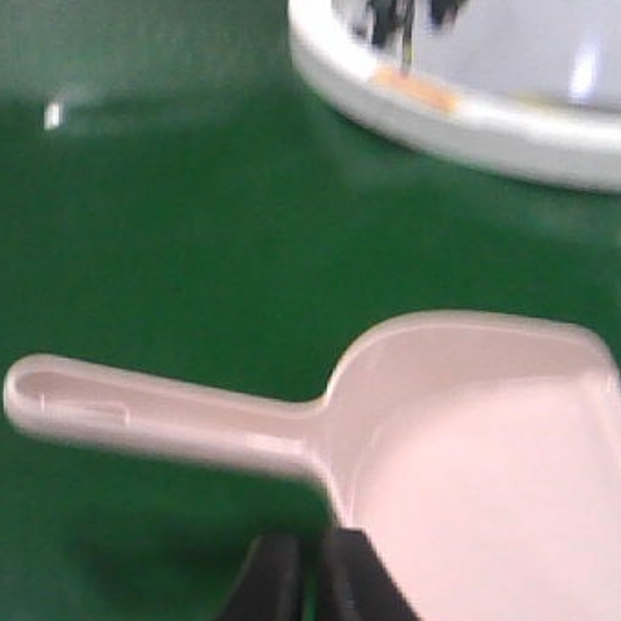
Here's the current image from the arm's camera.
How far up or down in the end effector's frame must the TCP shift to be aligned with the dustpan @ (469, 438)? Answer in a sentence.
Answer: Go 12.6 cm down.
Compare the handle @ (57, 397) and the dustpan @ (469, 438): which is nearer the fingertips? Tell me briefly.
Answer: The handle.
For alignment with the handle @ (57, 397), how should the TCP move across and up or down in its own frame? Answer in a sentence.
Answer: Move the gripper 9.1 cm left and 6.7 cm down.
